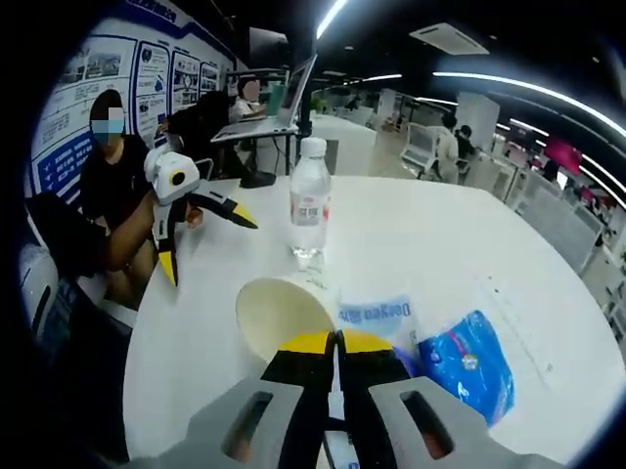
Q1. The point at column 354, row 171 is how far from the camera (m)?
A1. 2.05 meters

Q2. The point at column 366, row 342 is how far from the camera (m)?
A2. 0.09 meters

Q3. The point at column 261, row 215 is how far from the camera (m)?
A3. 0.41 meters

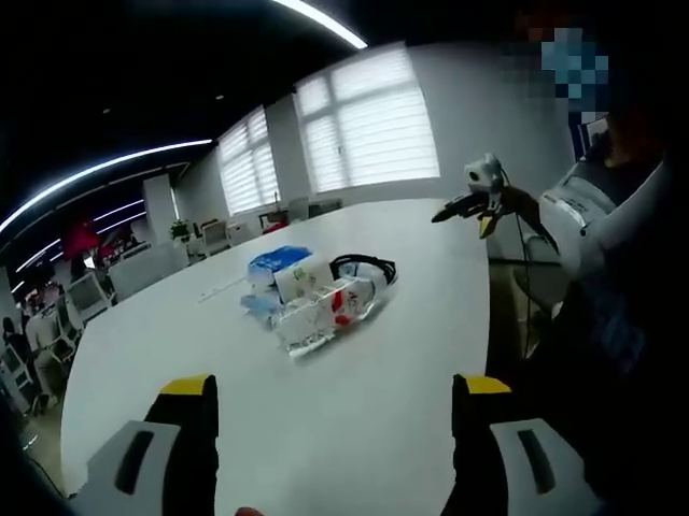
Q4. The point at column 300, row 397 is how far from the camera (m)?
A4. 0.20 meters

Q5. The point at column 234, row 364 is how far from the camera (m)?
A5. 0.26 meters

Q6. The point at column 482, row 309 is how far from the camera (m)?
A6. 0.27 meters

